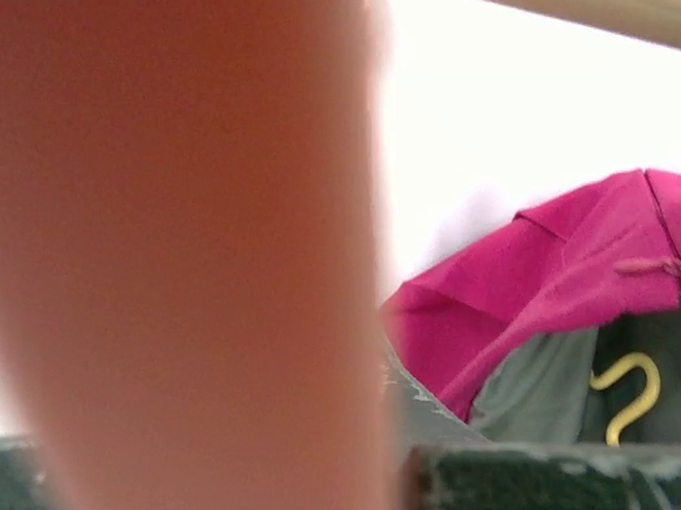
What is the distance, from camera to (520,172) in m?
0.326

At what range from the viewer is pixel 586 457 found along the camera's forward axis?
0.034 m

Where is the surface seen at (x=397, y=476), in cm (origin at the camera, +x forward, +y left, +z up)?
(3.5, -0.4, -1.4)

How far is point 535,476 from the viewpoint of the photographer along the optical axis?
0.033 metres

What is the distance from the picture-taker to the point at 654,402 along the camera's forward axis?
0.198 m

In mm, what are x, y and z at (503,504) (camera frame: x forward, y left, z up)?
(32, -9, -14)

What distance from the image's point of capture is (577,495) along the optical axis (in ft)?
0.106

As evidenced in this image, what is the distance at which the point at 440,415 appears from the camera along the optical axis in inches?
3.31

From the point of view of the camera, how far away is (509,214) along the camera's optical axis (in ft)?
1.105

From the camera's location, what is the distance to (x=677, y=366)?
18.9 cm

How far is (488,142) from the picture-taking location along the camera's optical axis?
12.91 inches
